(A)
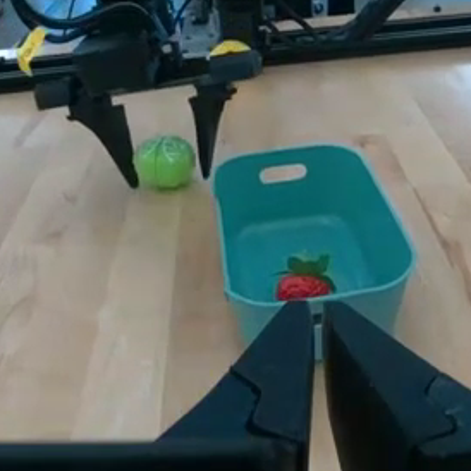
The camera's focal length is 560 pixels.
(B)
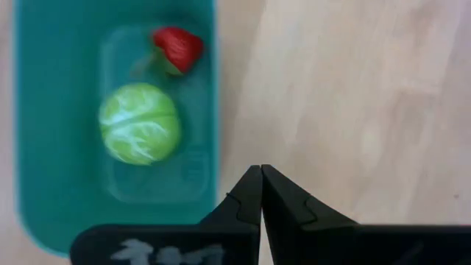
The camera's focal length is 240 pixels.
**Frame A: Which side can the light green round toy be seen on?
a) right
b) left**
b)

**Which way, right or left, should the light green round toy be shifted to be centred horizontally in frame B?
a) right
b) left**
a)

